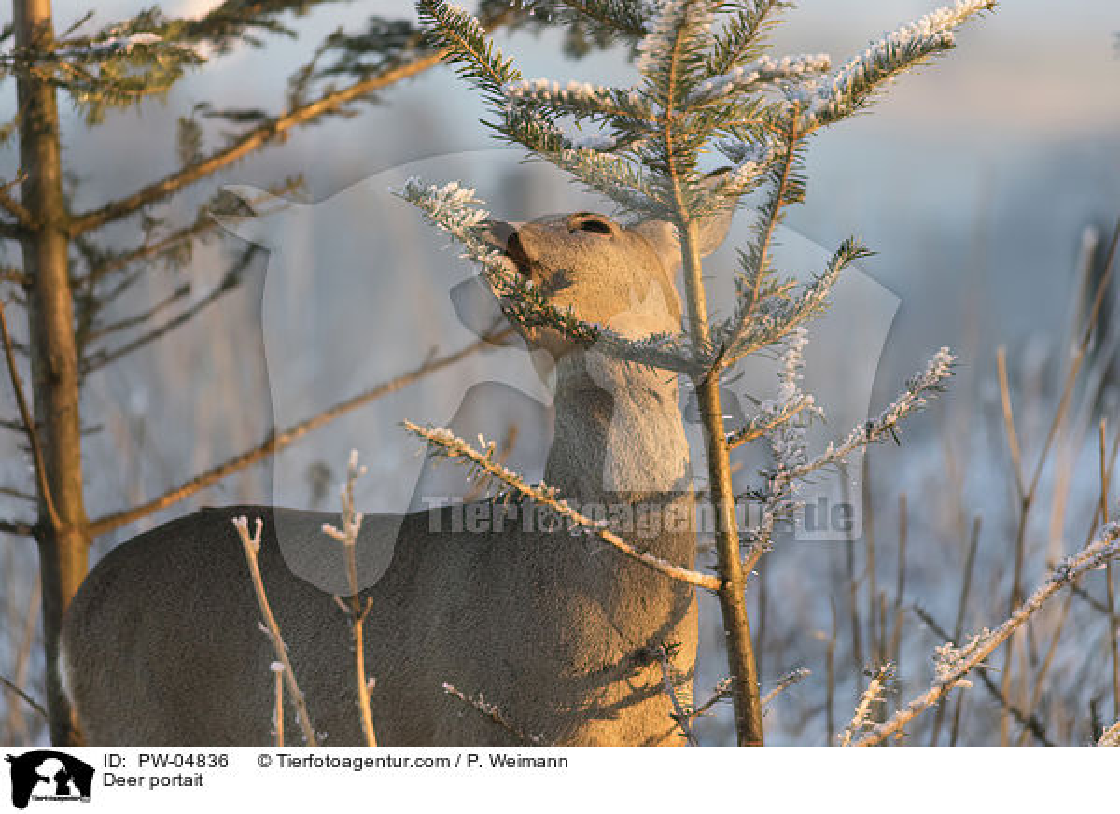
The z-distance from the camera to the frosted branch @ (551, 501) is 4.9 feet.
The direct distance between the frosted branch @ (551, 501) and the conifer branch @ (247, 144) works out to 3.1 feet.
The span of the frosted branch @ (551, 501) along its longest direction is 1.0 feet.
